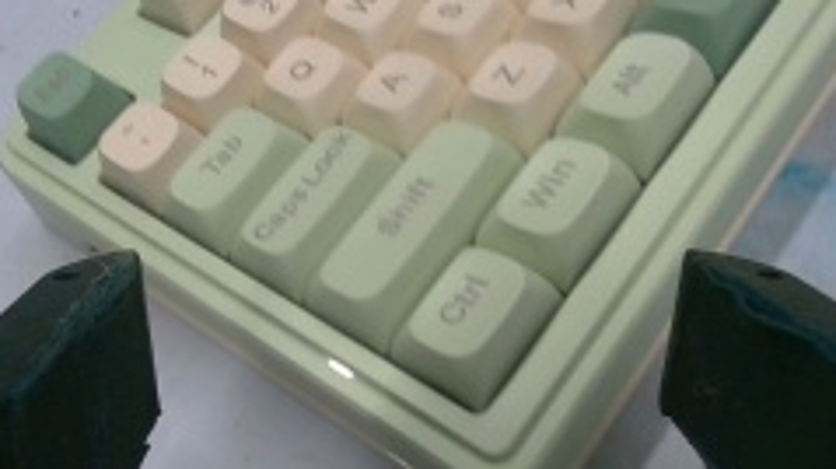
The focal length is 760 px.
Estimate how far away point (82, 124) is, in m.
0.156
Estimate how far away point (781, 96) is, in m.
0.123
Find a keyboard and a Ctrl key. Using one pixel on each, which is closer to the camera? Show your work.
Keyboard: pixel (411, 134), depth ≈ 13.4 cm
Ctrl key: pixel (477, 323), depth ≈ 11.2 cm
Compare the depths: 11.2 < 13.4
Answer: Ctrl key
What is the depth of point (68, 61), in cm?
15.8
